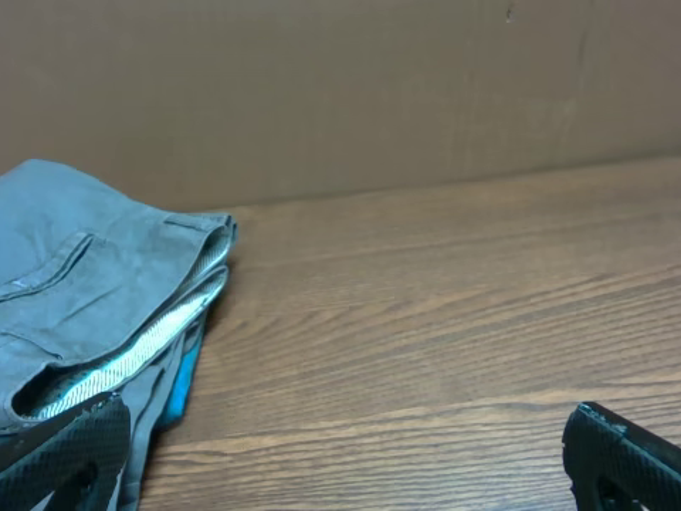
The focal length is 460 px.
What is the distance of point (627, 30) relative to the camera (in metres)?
0.540

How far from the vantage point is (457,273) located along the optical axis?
438 millimetres

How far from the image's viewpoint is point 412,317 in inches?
15.33

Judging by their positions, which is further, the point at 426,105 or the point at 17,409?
the point at 426,105

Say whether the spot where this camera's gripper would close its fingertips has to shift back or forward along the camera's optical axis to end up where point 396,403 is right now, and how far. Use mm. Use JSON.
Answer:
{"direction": "forward", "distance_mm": 216}

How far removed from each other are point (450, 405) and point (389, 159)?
0.371 m

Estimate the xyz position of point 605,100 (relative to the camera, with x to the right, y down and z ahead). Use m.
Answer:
(0.344, -0.202, 0.587)

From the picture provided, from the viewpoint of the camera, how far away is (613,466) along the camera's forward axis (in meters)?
0.078

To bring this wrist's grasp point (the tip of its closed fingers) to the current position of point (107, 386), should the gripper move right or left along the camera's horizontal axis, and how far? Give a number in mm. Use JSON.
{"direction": "left", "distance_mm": 143}

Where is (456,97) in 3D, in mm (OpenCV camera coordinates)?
(142, -194, 562)

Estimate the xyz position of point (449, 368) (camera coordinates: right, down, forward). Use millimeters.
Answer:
(79, 82, 334)

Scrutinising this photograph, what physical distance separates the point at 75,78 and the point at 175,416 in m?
0.411

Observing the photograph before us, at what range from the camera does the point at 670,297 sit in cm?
37.8

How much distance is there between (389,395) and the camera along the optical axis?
31.8 centimetres

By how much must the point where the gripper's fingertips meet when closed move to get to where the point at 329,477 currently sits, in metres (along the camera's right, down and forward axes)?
(-0.007, 0.096, 0.173)

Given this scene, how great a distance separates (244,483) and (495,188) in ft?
1.552

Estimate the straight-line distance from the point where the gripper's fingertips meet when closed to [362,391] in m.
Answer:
0.237

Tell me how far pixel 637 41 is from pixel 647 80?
2.19 inches

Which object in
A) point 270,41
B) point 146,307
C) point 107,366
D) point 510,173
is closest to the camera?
point 107,366

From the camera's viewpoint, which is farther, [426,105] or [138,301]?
[426,105]

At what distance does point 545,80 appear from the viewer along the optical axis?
0.563 metres

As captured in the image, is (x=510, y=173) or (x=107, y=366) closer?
(x=107, y=366)

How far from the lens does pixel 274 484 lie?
0.879 feet

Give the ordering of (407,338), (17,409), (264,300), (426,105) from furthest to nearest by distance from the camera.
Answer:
(426,105) > (264,300) > (407,338) > (17,409)

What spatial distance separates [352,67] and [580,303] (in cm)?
35.1

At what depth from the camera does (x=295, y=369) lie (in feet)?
1.143

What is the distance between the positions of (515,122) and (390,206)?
0.197 metres
